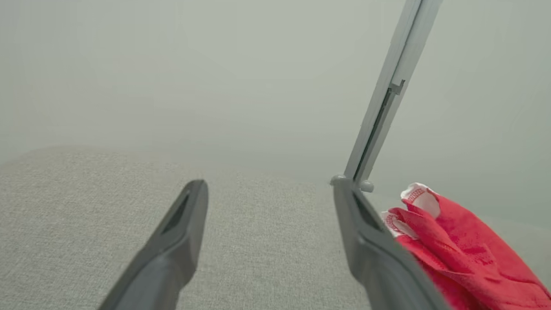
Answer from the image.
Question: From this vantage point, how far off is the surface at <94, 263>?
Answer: 10.0 inches

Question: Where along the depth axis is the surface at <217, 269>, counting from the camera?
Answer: 10.7 inches

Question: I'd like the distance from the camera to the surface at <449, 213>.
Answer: 11.6 inches

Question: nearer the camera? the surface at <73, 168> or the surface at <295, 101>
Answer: the surface at <73, 168>

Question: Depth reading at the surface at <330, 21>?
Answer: 26.5 inches

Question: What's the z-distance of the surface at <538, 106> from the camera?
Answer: 29.0 inches

